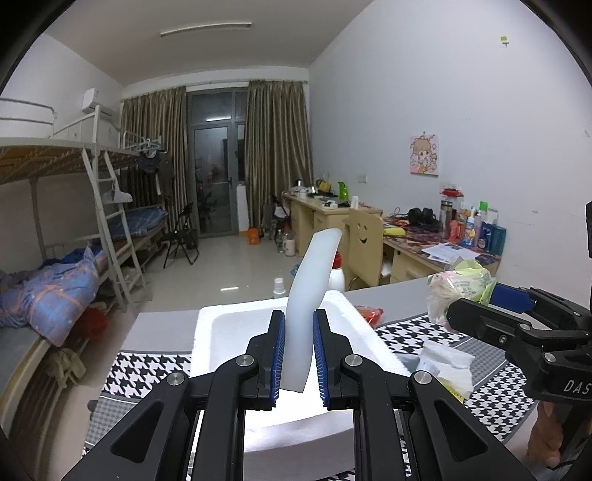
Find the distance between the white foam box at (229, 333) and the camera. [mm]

242

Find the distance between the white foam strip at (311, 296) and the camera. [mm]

128

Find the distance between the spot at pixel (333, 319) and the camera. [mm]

258

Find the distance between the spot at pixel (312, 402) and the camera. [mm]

264

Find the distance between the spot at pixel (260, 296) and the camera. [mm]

2003

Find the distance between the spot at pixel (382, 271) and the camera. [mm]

1202

